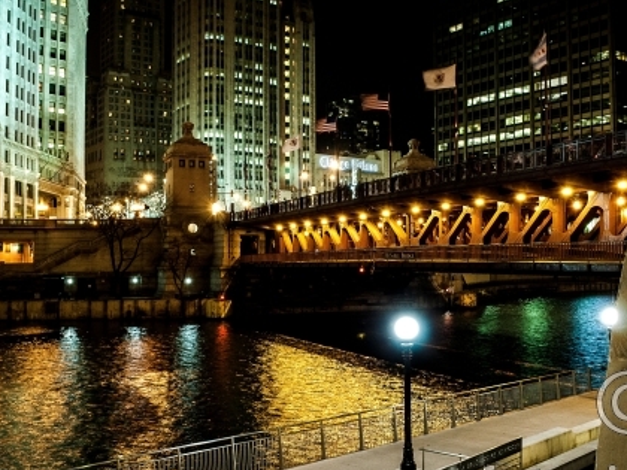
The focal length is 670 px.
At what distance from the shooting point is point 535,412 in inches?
818

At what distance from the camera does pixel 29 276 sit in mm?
81189

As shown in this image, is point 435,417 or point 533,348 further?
point 533,348

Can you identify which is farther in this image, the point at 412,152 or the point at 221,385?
the point at 412,152

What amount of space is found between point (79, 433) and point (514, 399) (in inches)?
719

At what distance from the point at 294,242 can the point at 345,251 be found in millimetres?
24757

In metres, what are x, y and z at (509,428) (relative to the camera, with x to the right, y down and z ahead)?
(5.61, 5.55, 18.72)

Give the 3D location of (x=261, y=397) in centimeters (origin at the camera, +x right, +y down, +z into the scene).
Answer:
(-269, 858, 3522)

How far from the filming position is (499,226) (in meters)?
42.4

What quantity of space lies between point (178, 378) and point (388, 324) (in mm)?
34159

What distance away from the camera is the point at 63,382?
129 feet

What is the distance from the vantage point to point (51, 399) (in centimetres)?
3515

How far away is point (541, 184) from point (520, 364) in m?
16.6

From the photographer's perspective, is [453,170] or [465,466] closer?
[465,466]

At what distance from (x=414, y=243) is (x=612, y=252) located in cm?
2040

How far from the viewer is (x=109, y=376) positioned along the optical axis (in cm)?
4078

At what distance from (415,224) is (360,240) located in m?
5.46

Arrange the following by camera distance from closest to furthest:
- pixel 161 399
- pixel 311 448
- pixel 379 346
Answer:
pixel 311 448 < pixel 161 399 < pixel 379 346

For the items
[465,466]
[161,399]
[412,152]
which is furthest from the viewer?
[412,152]

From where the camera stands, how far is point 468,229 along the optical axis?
4708 cm

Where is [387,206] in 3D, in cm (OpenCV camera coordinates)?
(492, -188, 4408)

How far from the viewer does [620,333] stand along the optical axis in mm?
7833

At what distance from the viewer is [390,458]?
16382 mm
